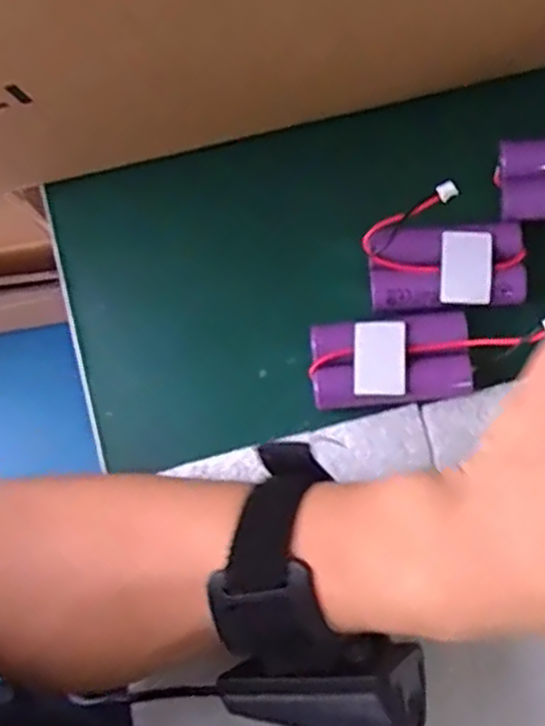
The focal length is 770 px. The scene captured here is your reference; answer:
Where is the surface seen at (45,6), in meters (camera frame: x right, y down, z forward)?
(-0.062, -0.100, 0.228)

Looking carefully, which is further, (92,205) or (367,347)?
(92,205)

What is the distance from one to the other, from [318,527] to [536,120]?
218mm

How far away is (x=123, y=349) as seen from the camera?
0.35m

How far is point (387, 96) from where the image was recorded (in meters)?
0.33

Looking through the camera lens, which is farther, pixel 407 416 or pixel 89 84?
pixel 407 416

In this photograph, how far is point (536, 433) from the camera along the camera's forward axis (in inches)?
8.71

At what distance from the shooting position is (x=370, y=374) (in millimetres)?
312

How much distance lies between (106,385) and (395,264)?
0.14 meters

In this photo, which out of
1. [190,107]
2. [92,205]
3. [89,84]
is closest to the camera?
[89,84]

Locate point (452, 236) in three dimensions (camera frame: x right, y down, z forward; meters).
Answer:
(0.077, -0.053, 0.316)

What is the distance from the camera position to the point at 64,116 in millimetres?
300

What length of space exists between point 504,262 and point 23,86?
191 mm

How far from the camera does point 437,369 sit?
12.37 inches

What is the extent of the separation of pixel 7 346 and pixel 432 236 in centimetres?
94.7

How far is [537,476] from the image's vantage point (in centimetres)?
21.3

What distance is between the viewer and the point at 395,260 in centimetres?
31.7

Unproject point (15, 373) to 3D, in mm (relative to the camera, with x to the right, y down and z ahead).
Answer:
(-363, 14, 1183)

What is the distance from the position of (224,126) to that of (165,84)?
5.1 centimetres

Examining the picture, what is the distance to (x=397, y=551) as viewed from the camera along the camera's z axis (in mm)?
221

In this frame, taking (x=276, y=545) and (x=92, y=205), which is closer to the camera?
(x=276, y=545)

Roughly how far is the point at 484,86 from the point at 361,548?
22.6cm

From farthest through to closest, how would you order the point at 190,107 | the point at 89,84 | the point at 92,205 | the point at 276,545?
the point at 92,205 → the point at 190,107 → the point at 89,84 → the point at 276,545
